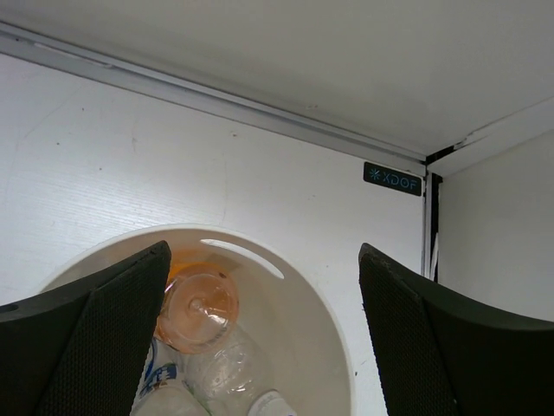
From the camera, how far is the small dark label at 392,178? Around 548 millimeters.
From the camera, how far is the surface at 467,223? Around 547 millimeters.
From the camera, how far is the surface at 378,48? Around 382 millimeters.
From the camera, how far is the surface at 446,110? Around 468 millimeters.
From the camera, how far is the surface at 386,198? Around 535 millimeters.
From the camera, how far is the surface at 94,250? Around 175 millimeters.
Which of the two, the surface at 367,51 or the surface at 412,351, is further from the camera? The surface at 367,51.
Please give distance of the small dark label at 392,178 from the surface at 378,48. Around 224 millimeters.
